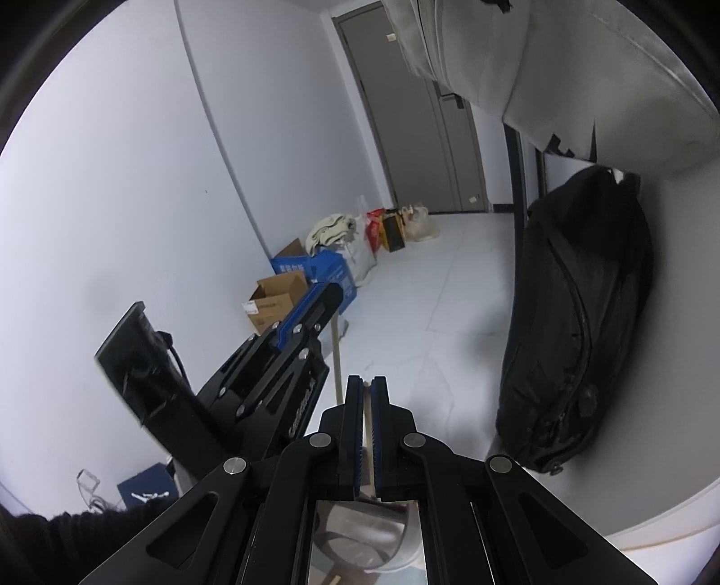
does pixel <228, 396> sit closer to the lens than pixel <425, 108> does Yes.
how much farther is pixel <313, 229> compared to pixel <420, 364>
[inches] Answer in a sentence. The gap is 16.8 in.
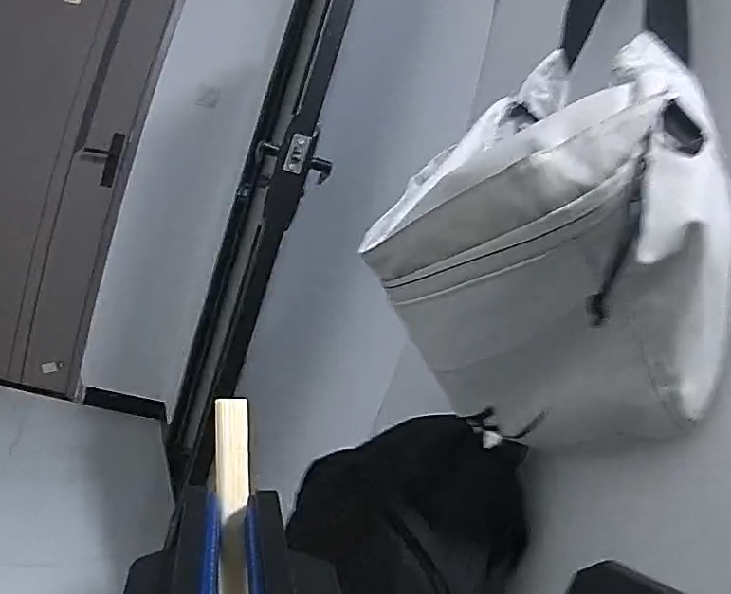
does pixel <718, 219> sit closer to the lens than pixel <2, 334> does Yes.
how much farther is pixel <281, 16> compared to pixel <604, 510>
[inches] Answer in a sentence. The gap is 73.1 in.
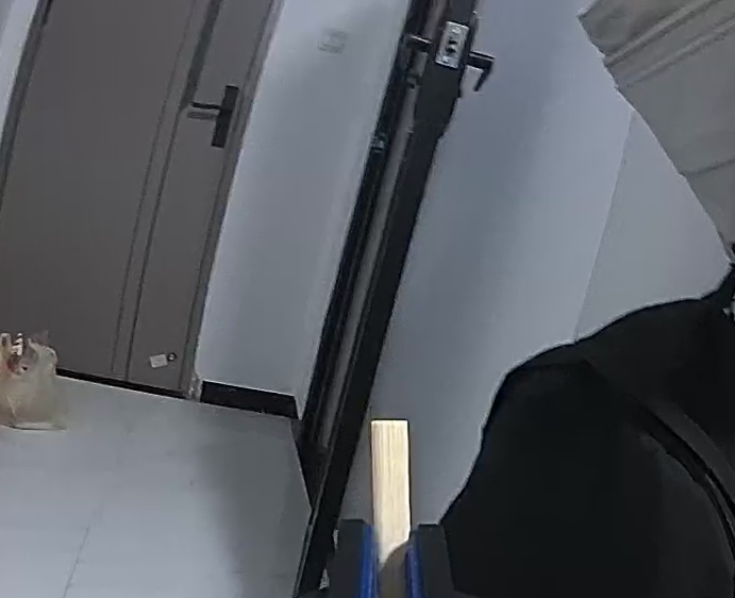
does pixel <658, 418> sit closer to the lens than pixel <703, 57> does No.
